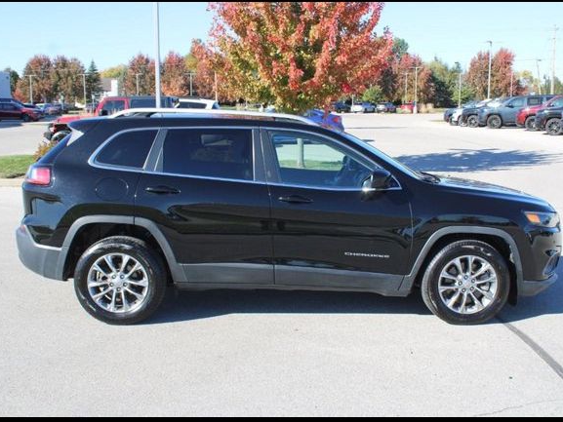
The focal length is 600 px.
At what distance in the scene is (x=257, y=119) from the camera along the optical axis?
16.9ft

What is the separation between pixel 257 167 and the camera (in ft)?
16.3

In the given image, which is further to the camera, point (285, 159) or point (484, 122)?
point (484, 122)

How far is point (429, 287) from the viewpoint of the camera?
495cm

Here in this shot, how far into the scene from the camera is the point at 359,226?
485cm

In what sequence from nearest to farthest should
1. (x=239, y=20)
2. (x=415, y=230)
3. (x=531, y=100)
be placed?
1. (x=415, y=230)
2. (x=239, y=20)
3. (x=531, y=100)

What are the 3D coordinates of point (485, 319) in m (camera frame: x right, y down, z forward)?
(1.70, 0.90, 4.97)

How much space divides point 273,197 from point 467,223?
1604 millimetres

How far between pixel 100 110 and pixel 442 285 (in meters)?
16.2

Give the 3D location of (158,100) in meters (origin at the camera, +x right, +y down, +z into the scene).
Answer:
(-3.53, -3.17, 17.21)

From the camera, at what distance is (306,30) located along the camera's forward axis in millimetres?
12960

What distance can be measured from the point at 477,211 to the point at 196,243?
233cm

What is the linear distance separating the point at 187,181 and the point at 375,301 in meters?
2.06

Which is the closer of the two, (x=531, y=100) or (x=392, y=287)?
(x=392, y=287)

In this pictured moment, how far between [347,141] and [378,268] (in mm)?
1096

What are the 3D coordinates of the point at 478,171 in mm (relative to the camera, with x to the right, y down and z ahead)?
(5228, -1061, 15770)

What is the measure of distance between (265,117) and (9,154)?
1655cm

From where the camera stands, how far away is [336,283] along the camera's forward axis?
4952 millimetres

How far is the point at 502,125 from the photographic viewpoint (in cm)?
3588

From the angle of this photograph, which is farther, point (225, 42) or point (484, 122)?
point (484, 122)

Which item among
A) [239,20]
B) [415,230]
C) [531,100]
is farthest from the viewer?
[531,100]

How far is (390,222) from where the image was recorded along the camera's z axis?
4.85 meters

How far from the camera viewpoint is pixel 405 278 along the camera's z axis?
195 inches
